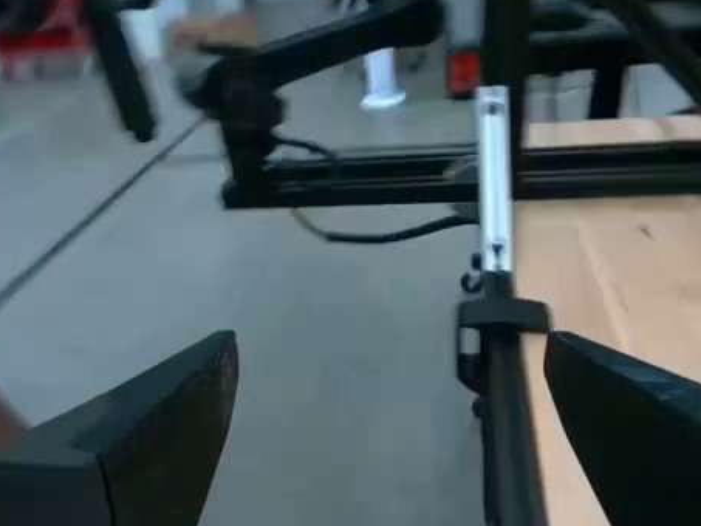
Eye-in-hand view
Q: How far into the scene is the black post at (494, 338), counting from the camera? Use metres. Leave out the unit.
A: 0.324
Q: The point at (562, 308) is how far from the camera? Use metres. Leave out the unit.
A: 0.337
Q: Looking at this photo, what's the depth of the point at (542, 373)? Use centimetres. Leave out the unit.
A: 29.7
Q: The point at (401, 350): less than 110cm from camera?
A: no
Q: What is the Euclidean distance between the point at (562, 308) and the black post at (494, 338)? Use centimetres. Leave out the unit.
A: 5.4
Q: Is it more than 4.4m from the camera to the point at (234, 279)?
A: no
